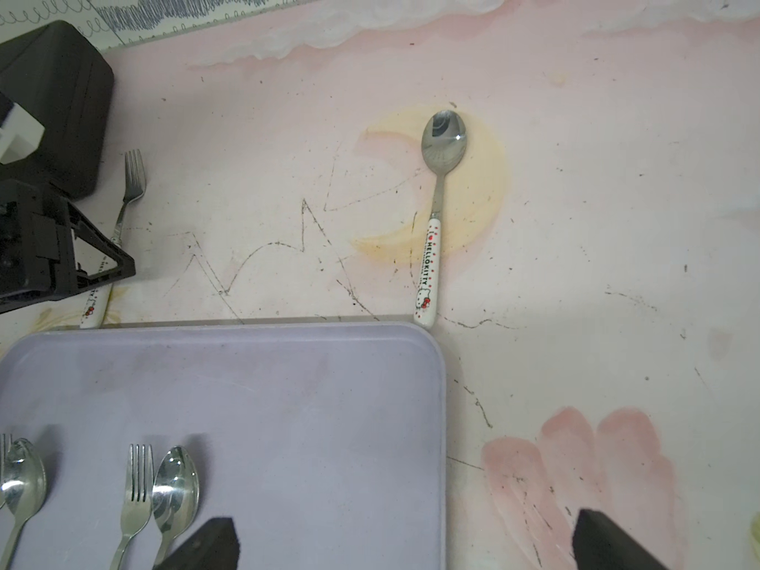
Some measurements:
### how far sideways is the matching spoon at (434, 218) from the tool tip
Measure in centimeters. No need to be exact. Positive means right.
2

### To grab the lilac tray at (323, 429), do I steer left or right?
left

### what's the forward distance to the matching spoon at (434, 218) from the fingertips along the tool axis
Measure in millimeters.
224

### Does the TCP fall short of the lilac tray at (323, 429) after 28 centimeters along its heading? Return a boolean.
false

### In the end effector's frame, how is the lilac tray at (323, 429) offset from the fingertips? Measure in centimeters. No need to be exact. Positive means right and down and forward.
-5, 8, 13

